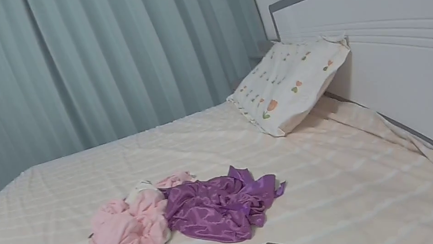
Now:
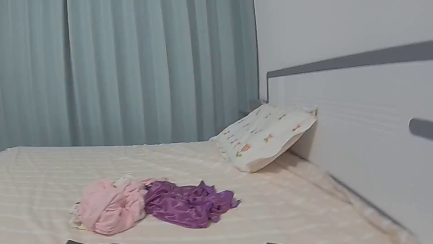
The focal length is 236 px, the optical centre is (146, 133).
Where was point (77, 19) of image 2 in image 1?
[45, 16]
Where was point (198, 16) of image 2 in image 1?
out of view
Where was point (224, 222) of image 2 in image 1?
[273, 223]
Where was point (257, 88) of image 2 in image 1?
[261, 25]
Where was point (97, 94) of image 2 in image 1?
[93, 87]
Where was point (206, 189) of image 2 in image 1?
[239, 178]
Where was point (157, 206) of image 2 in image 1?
[183, 219]
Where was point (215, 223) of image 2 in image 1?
[261, 227]
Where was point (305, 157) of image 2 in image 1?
[345, 97]
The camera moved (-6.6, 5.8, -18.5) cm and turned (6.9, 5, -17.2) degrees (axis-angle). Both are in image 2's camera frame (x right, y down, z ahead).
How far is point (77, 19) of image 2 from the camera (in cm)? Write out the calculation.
In image 1: (45, 16)
Lens distortion: too large to triangulate
Depth by eye: about 191.0 cm
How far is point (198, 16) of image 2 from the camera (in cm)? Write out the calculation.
In image 1: out of view, so can't triangulate
Depth by eye: about 175.9 cm
